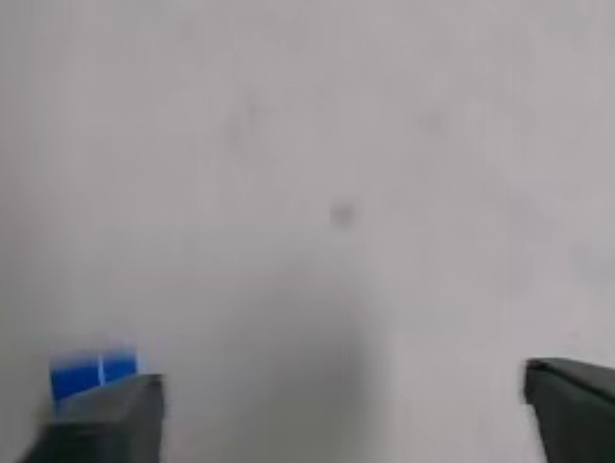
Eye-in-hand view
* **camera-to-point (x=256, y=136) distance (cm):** 14
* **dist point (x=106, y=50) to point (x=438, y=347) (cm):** 7
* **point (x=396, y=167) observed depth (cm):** 14
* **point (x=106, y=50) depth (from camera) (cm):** 14
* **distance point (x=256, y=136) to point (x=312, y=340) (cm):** 3
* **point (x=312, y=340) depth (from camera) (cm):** 14
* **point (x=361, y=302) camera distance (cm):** 14
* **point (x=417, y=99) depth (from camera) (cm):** 14
